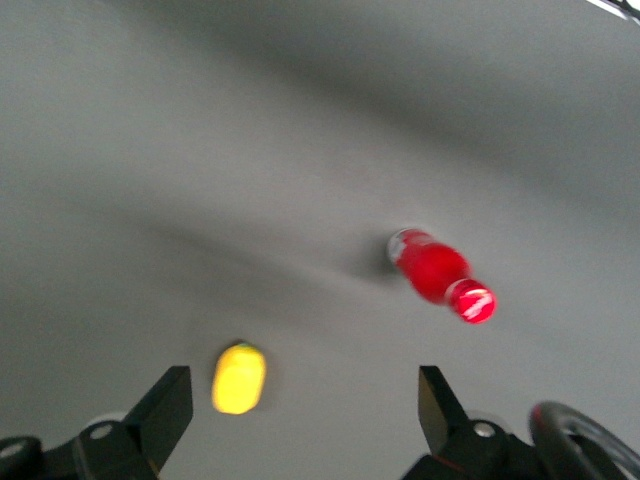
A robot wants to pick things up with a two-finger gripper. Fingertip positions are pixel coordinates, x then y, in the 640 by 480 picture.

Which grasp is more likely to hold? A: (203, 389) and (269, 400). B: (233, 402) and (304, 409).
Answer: A

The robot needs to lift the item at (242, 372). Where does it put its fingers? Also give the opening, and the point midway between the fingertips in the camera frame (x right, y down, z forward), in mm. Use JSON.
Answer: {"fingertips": [[209, 369], [271, 379]], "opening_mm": 71, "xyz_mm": [-95, 152, 435]}

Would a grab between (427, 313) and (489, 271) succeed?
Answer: Yes

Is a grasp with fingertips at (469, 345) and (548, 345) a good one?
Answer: No

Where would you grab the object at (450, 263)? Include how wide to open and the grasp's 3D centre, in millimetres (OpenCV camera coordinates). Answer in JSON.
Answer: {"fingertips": [[431, 320], [478, 256]], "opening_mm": 58, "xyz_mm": [96, 36, 285]}

